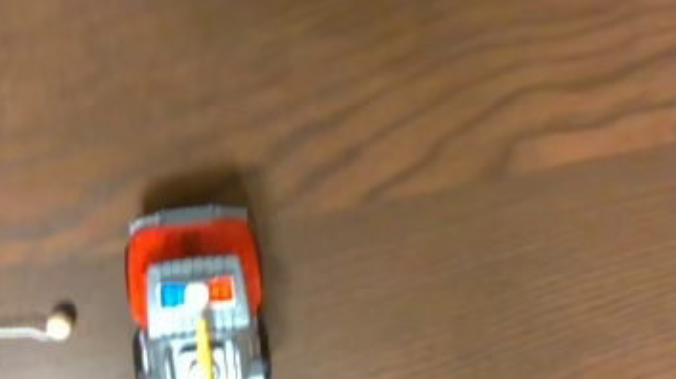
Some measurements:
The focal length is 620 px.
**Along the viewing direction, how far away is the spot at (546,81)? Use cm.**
35.6

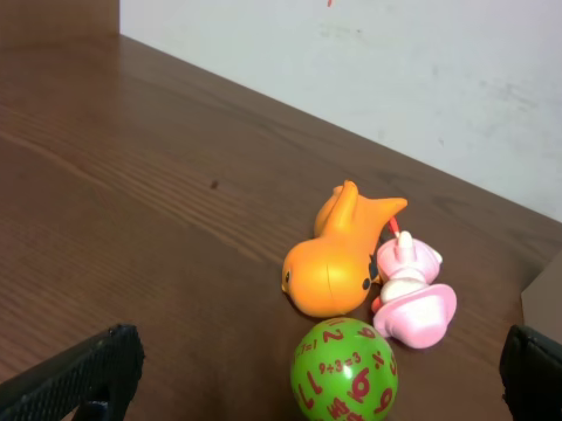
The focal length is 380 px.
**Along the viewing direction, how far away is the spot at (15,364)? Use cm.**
23.5

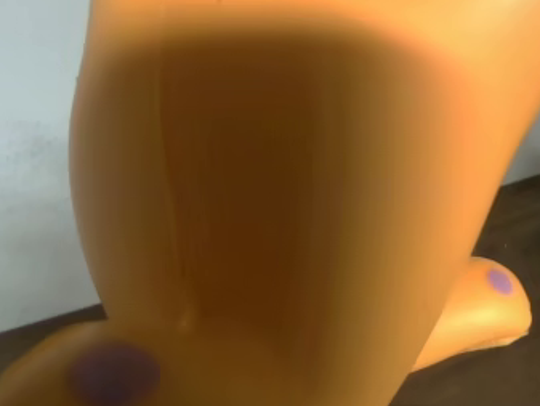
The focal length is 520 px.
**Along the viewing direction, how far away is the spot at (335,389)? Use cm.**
7.7

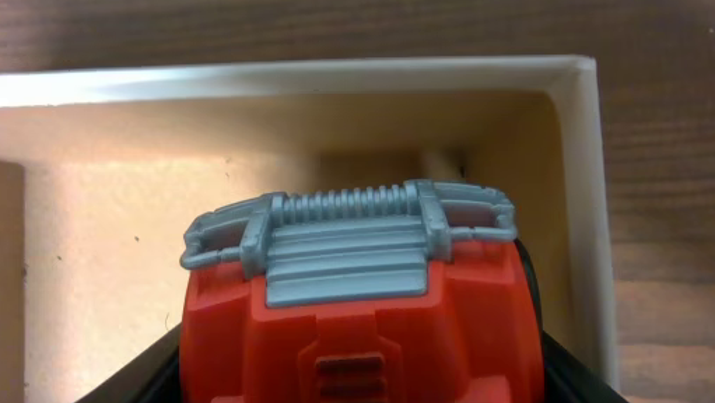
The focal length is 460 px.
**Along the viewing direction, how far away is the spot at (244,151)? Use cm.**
17.5

